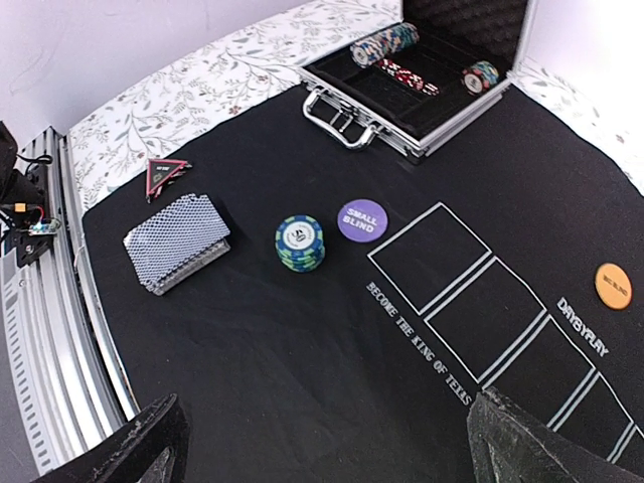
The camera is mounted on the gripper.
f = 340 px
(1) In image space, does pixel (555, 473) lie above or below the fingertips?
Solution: Below.
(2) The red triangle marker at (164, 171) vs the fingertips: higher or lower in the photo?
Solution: Higher.
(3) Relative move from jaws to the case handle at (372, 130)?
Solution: 0.052m to the right / 0.043m up / 0.305m forward.
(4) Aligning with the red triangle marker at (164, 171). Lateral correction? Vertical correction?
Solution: 0.189m to the left / 0.002m up.
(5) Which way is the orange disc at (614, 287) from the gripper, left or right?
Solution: Right.
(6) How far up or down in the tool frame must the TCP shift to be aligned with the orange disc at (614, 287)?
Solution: 0.068m down.
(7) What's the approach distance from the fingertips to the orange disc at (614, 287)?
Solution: About 0.151m.
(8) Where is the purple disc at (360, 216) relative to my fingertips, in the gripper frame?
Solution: 0.034m to the right / 0.032m down / 0.241m forward.
